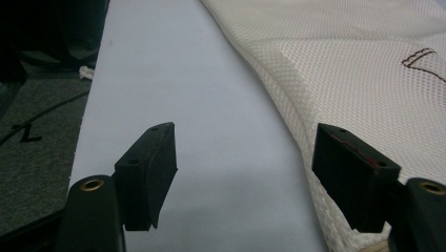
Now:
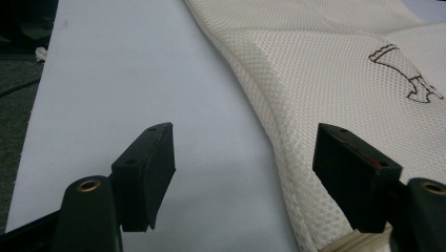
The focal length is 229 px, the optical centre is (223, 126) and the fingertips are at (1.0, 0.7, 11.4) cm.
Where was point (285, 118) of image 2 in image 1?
[313, 122]
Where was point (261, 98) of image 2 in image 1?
[288, 104]
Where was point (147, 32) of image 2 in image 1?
[180, 46]
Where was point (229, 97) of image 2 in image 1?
[257, 104]
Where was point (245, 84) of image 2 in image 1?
[272, 91]
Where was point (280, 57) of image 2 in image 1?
[307, 65]
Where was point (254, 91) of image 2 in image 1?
[281, 98]
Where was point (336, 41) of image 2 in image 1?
[365, 47]
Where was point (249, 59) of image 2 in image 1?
[276, 67]
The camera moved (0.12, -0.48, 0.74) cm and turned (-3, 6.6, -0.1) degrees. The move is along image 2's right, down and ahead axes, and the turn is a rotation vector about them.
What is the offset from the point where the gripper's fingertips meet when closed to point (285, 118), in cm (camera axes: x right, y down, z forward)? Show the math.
Same point in image 1: (313, 122)
Lens distortion: small
Without the rotation = (313, 122) rotated by (3, -6.6, 0.1) degrees = (284, 110)
Parallax in y = 110 - 118 = -8 px, too small to triangulate
Depth ≈ 15.9 cm
Right of the camera = (x - centre x) · depth / focal length = (285 - 223) · 15.9 / 229 = 4.3 cm
Down from the camera = (y - centre y) · depth / focal length = (118 - 126) · 15.9 / 229 = -0.6 cm
From the fingertips = (right, down, depth) - fingertips = (4.3, -0.6, 15.9) - (1.0, 0.7, 11.4) = (3.3, -1.3, 4.5) cm
Between the fingers? no
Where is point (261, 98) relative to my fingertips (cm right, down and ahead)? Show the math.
Same point in image 1: (288, 104)
Lens distortion: small
Without the rotation = (288, 104) rotated by (3, -6.6, 0.1) degrees = (261, 93)
Parallax in y = 93 - 98 = -5 px, too small to triangulate
Depth ≈ 17.4 cm
Right of the camera = (x - centre x) · depth / focal length = (261 - 223) · 17.4 / 229 = 2.9 cm
Down from the camera = (y - centre y) · depth / focal length = (98 - 126) · 17.4 / 229 = -2.1 cm
From the fingertips = (right, down, depth) - fingertips = (2.9, -2.1, 17.4) - (1.0, 0.7, 11.4) = (1.9, -2.8, 6.0) cm
Between the fingers? no
